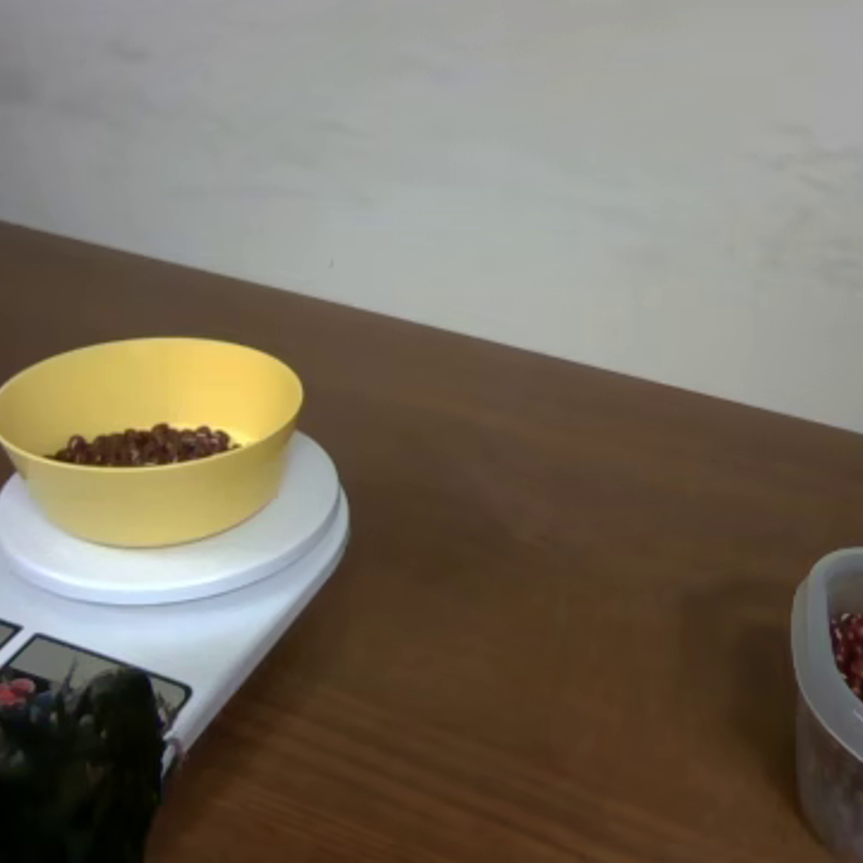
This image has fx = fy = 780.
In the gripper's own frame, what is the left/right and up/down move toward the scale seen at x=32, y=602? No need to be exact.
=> 20 cm to the left, then 11 cm down.
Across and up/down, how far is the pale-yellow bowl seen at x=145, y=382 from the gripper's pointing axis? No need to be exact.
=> 19 cm to the left, then 6 cm down.
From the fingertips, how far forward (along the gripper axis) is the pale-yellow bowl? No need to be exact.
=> About 27 cm.
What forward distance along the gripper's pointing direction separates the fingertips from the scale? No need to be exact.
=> About 17 cm.
